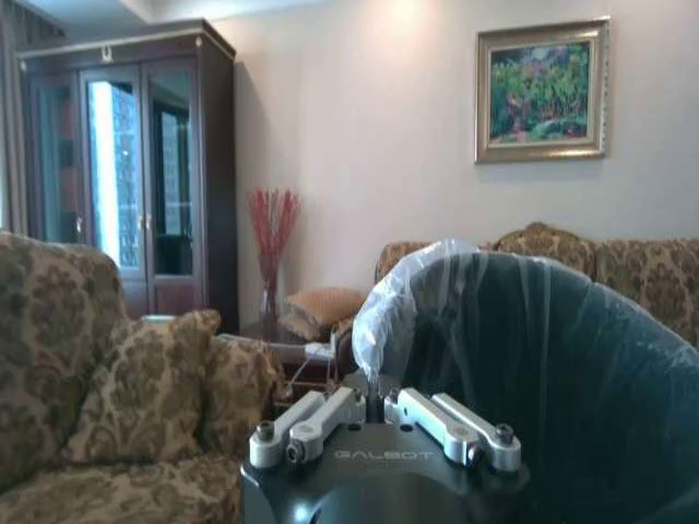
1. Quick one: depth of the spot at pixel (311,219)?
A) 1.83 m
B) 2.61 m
B
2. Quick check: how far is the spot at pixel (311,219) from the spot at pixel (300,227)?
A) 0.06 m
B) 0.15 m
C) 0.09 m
C
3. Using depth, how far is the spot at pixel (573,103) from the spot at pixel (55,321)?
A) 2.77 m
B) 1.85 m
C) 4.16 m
A
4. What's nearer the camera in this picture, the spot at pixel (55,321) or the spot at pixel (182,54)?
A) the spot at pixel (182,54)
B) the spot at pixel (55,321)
B
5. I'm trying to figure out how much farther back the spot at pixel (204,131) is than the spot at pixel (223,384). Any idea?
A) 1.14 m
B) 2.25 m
A
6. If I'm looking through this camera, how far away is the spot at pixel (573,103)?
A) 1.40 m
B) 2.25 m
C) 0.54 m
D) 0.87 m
B
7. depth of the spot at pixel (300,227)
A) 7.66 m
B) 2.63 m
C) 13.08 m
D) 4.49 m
B
